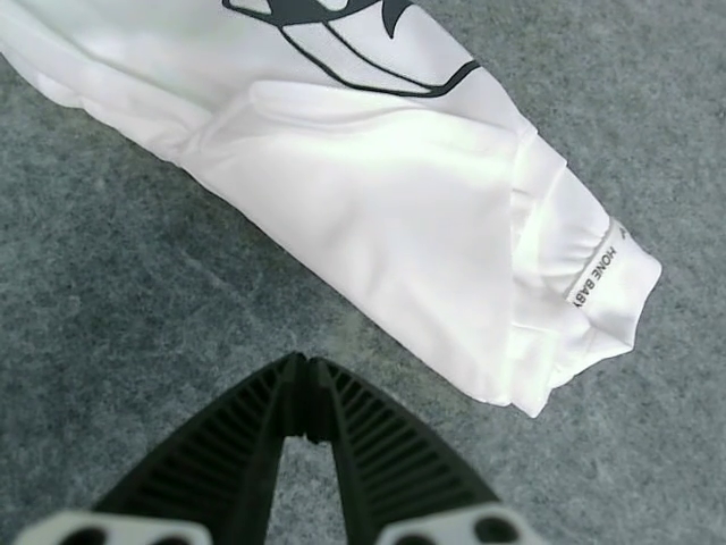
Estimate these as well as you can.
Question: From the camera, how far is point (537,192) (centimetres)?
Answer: 19.9 cm

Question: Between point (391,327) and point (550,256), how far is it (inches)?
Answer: 2.7 in

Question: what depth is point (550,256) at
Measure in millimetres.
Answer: 195 mm

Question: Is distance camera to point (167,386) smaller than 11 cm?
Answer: nope

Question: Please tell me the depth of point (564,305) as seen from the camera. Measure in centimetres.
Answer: 18.7 cm

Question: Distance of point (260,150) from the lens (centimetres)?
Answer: 17.5 cm

